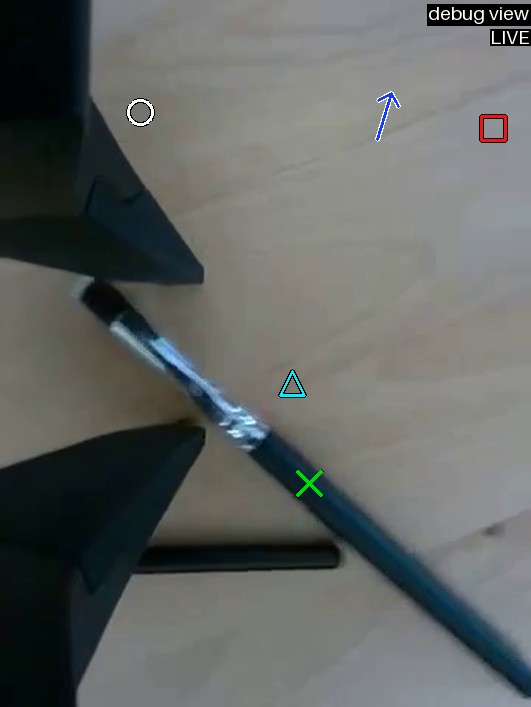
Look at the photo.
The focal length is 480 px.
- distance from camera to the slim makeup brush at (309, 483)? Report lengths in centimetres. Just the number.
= 10.2
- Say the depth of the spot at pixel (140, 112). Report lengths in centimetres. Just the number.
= 9.9
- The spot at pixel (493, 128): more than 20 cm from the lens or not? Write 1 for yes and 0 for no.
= 0
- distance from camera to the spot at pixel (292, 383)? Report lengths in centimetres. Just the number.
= 10.2
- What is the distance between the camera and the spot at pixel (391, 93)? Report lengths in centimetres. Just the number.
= 9.8
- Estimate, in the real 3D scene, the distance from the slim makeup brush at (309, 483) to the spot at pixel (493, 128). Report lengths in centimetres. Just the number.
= 8.5
